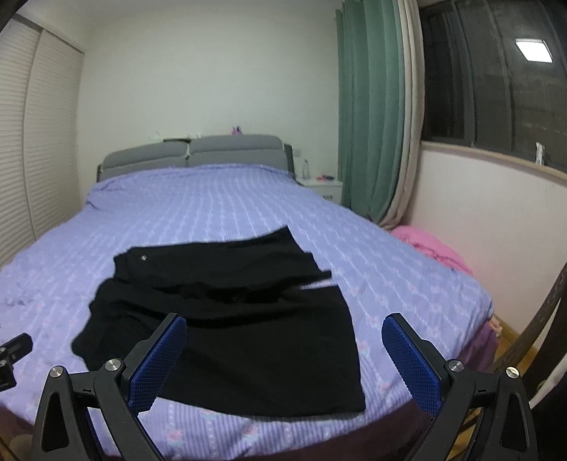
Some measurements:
- Okay, how far behind the pants located at (227,314) does the point at (184,133) sit? I need it in cm. Round it. Answer in a sentence.
- Measured from the camera, the point at (184,133) sits behind the pants located at (227,314) by 168 centimeters.
- Not the pixel distance, the real one: how far is the nightstand located at (323,187) from the green curtain located at (373,114)? I need it in cm. Round it. Answer in a sentence.
- The distance separating the nightstand located at (323,187) and the green curtain located at (373,114) is roughly 90 centimeters.
- What's the as-the-crow-flies distance from the point at (137,276) to the pants located at (227,314)? I need it in cm. Round it. Reply in plain English.
- Straight-line distance, the point at (137,276) to the pants located at (227,314): 24 centimeters.
